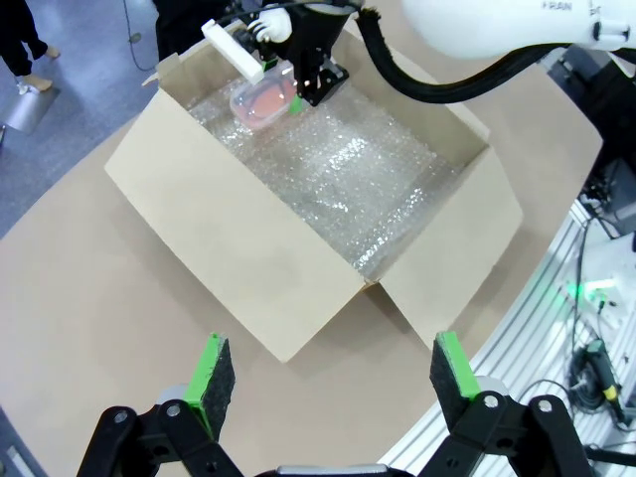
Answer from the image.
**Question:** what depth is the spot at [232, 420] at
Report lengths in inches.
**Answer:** 15.5 in

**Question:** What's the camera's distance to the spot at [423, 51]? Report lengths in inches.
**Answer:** 23.3 in

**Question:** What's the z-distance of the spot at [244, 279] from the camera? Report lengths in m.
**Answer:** 0.378 m

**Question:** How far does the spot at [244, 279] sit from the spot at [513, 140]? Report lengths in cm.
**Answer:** 52.1 cm

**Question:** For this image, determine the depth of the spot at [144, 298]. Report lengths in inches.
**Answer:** 16.5 in

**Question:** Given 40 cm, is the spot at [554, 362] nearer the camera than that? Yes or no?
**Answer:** no

